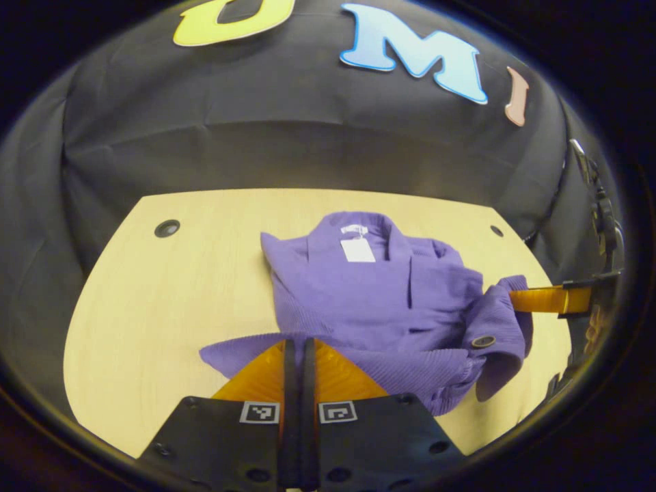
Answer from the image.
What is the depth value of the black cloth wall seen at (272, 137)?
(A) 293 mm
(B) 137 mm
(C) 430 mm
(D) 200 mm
C
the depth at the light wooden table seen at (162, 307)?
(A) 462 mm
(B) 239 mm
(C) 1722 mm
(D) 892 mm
B
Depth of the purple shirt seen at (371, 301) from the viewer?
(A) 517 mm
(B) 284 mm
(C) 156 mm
B
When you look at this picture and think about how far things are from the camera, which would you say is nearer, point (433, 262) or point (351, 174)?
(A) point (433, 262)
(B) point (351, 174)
A
